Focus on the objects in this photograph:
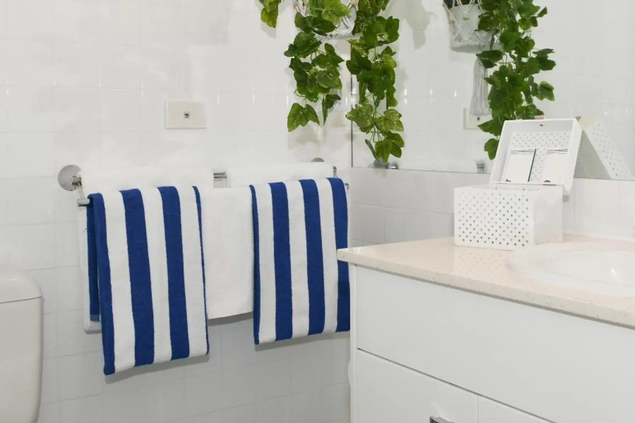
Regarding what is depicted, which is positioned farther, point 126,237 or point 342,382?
point 342,382

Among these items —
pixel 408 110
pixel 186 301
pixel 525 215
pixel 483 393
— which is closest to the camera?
pixel 483 393

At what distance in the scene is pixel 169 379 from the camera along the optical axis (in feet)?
6.66

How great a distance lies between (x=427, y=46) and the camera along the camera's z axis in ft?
6.90

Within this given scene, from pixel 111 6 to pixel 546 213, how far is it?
119cm

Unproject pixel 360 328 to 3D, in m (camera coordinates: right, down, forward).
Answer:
(0.09, 0.24, 1.54)

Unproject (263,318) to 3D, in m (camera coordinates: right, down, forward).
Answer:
(-0.14, 0.28, 1.94)

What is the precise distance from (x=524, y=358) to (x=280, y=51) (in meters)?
1.28

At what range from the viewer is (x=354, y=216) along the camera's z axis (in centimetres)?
231

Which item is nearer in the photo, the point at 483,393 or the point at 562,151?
the point at 483,393

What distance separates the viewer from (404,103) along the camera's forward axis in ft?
7.18

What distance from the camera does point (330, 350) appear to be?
2292 mm

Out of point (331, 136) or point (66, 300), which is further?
point (331, 136)

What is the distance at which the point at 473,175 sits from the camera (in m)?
1.90

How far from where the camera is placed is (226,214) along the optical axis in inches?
75.5

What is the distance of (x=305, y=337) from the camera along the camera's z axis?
217cm

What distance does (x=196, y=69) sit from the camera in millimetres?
2013

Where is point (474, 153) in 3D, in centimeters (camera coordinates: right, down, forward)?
(42, -15, 195)

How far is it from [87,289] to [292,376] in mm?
714

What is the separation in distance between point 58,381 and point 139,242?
431mm

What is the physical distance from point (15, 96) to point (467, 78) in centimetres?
114

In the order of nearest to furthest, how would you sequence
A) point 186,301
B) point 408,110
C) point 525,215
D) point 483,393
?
point 483,393 < point 525,215 < point 186,301 < point 408,110

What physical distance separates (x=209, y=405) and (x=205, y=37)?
1.02m
